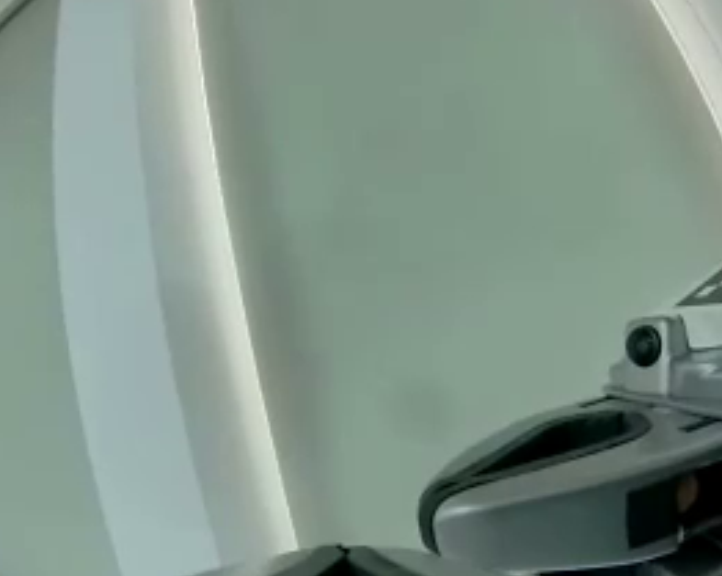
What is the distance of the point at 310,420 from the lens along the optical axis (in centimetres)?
68.5

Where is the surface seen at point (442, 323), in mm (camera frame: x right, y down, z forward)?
(131, 56, 661)

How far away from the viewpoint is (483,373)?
636 mm

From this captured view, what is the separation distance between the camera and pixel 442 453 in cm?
63.0

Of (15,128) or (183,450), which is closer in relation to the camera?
(183,450)

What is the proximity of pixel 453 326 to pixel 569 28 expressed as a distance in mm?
546

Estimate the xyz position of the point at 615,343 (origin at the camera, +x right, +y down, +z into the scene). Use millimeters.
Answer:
(396, 76, 592)

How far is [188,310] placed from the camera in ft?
2.317

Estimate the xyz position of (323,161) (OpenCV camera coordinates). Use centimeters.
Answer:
(-6.5, -22.9, 74.3)

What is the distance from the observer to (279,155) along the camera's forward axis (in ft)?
2.515

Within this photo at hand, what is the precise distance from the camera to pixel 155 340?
654 mm

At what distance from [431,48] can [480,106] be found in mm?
152

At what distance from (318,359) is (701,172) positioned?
2.258 ft

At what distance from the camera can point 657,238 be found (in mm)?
572

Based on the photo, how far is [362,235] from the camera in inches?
27.94

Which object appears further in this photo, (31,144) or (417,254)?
(31,144)

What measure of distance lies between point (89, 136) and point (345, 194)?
21.49 inches

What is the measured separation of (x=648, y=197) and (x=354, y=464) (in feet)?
2.087

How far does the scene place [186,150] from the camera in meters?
0.781

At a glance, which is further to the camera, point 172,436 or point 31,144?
point 31,144

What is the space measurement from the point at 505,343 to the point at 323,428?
33.3cm
